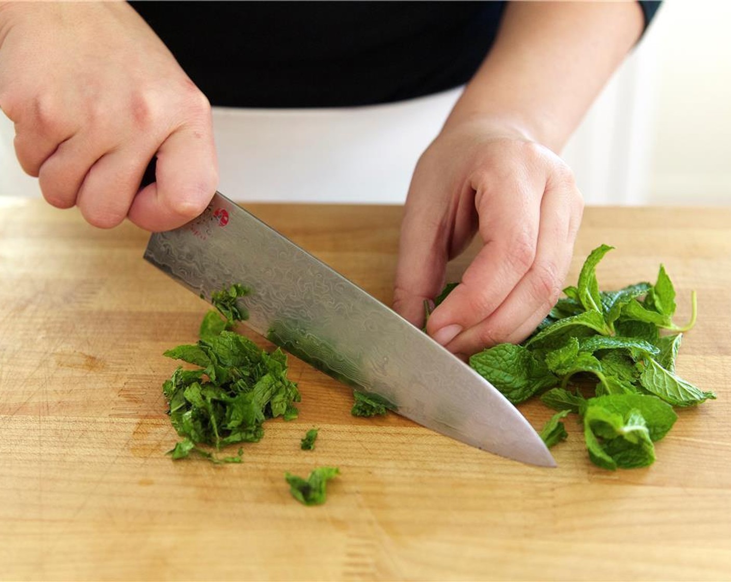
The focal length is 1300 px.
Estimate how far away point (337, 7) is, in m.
0.724
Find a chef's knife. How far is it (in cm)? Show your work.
Location: (340, 330)
Edge pixels: (180, 227), (554, 462)
Apparent size = √((554 - 180)² + (462 - 227)²) = 442 px
True size ≈ 19.0 cm
Depth = focal length × true size / apparent size = 1300 × 19.0 / 442 = 55.9 cm
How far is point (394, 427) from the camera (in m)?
0.545
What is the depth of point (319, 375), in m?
0.579
